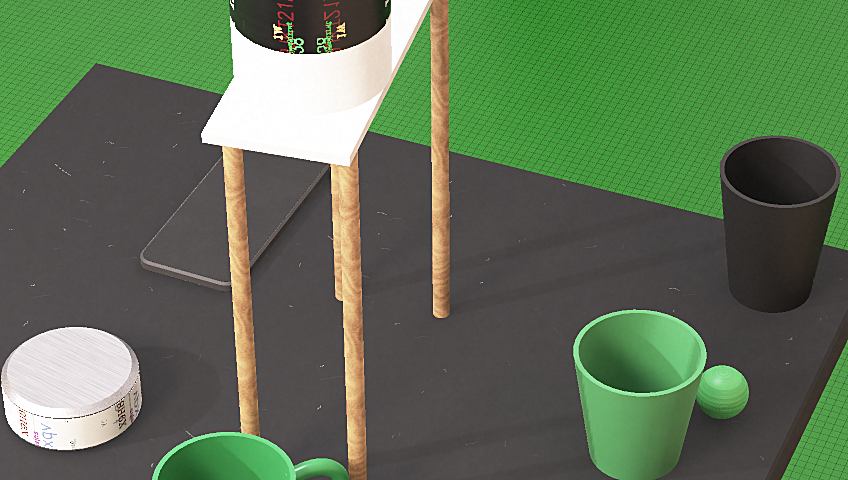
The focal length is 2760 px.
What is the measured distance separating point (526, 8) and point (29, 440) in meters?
1.97

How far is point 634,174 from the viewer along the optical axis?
3297 mm

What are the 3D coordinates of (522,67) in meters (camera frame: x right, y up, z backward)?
(0.124, 0.217, -3.474)

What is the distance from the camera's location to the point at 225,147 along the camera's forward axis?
151.0 centimetres

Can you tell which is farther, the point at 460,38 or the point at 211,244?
the point at 460,38

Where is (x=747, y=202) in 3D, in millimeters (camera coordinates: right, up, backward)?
(203, 24, -1735)

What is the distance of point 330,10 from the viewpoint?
1455 mm

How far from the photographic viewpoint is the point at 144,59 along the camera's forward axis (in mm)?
3495

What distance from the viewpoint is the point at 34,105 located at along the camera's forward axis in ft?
11.21

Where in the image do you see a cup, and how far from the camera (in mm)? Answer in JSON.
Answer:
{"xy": [776, 218], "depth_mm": 1734}

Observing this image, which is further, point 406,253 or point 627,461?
point 406,253

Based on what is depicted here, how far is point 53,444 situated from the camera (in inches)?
66.52

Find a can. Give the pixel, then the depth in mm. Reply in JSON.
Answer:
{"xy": [71, 389], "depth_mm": 1689}

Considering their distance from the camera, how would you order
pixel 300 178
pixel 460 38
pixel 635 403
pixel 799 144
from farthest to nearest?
pixel 460 38 → pixel 300 178 → pixel 799 144 → pixel 635 403

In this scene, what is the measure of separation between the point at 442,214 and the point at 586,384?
172mm

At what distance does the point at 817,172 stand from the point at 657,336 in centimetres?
18.5

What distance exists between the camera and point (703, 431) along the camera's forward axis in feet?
5.60

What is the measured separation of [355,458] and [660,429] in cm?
18.2

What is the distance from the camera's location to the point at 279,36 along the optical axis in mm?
1466
